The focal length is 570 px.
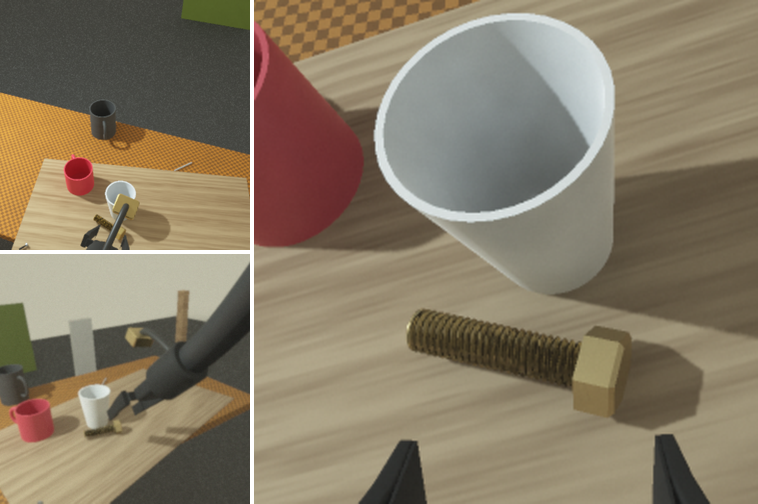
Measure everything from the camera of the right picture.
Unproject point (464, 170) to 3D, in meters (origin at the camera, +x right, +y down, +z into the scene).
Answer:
(-0.017, -0.034, 0.249)

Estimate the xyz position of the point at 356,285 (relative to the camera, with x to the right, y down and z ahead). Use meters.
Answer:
(-0.074, 0.017, 0.298)

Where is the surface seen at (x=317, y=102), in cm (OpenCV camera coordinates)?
(-9.0, -7.2, 29.8)

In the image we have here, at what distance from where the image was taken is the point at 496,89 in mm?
233

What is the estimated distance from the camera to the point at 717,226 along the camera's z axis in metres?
0.25

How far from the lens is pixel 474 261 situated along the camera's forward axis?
0.28 metres

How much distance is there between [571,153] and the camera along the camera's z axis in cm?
25.6

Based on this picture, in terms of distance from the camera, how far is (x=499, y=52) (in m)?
0.22

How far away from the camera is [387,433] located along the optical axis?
0.852ft

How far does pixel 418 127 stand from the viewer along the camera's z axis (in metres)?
0.22

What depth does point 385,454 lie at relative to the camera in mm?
256

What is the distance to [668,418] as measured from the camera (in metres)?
0.23
